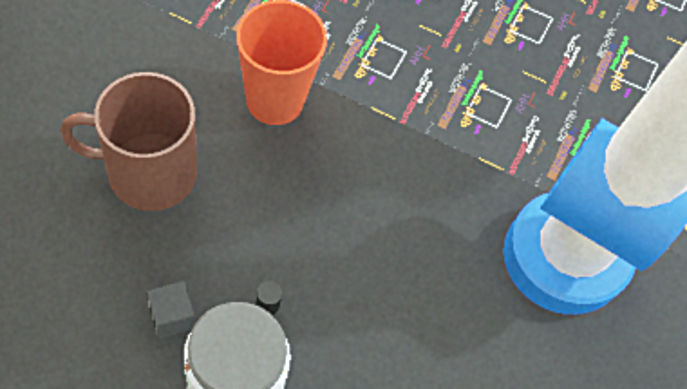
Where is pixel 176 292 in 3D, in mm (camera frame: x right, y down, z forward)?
(-146, 84, 740)

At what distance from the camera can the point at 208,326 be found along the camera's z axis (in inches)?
25.44

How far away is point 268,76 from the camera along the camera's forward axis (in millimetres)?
786

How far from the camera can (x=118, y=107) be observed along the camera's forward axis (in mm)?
783

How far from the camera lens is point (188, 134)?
2.433ft

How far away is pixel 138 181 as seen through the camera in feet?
2.499

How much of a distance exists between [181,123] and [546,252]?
35.3 centimetres

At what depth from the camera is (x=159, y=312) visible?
729 mm

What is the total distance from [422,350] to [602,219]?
19.4cm

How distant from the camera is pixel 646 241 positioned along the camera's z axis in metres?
0.692

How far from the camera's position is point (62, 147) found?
0.830m

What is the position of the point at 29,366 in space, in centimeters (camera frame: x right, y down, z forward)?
(-27.5, 14.9, 72.5)

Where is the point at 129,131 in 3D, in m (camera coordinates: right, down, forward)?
(-0.207, -0.061, 0.827)

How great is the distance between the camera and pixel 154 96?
2.597ft
